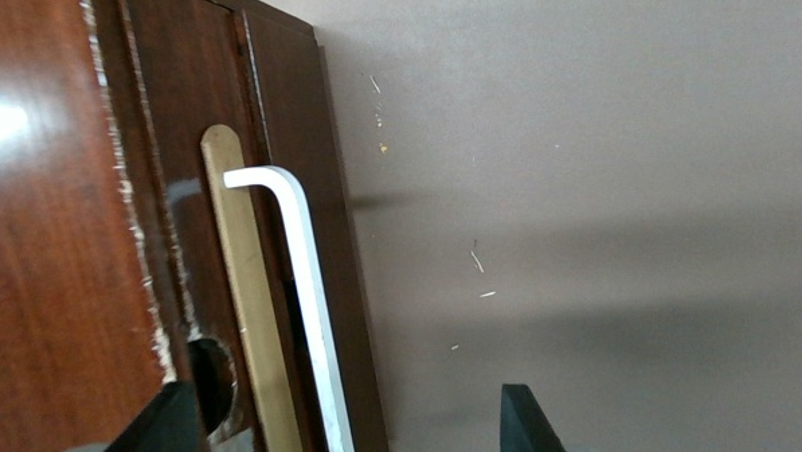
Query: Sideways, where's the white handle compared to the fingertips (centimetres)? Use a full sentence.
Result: To be in line with the white handle, the fingertips should slide 0.9 centimetres to the left.
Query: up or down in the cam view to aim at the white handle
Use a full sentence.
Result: In image space, the end effector points at the white handle after moving down.
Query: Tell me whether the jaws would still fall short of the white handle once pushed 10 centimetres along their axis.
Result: No.
